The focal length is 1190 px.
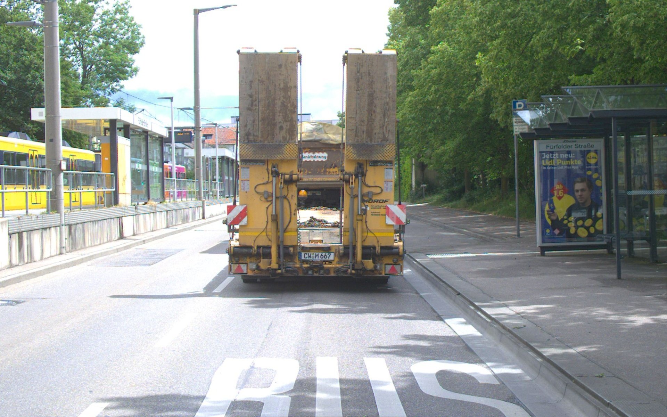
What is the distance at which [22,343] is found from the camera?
11.7m

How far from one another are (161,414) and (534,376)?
3.30 metres

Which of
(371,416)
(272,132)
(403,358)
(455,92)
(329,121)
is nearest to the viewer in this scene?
(371,416)

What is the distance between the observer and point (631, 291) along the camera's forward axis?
14.9 meters

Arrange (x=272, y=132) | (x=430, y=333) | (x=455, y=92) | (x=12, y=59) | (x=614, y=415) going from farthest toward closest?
(x=12, y=59) > (x=455, y=92) > (x=272, y=132) > (x=430, y=333) > (x=614, y=415)

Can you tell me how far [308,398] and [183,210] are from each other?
115 ft

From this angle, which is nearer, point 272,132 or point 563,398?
point 563,398

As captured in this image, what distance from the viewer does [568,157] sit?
22.3m

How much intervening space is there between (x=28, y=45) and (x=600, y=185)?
4606 cm

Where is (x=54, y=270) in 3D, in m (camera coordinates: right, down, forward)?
(-4.78, 1.13, 20.54)

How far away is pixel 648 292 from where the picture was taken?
14.8 metres

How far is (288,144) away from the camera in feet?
54.0

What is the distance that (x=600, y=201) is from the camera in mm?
22282

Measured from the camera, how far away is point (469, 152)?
4680 centimetres

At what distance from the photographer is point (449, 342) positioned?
39.4ft

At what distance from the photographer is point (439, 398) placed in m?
8.87

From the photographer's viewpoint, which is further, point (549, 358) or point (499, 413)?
point (549, 358)

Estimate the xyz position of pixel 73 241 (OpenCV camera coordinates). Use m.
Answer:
(-5.36, 0.77, 24.78)

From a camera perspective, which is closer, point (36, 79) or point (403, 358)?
point (403, 358)

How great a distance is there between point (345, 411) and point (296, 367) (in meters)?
2.04

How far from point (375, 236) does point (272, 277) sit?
5.11 ft

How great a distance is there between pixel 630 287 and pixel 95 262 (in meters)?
12.2

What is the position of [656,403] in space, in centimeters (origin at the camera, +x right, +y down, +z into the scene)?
(206, 125, 756)
